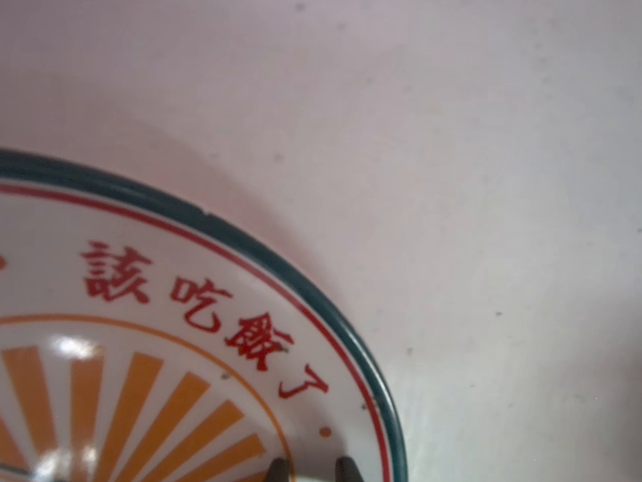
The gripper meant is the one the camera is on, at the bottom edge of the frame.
To center the plate near [87, 409] on the tool axis, the gripper moves 2.0 inches to the left and 1.1 inches up.
In this image, the depth of the plate near [87, 409] is roughly 3.1 inches.
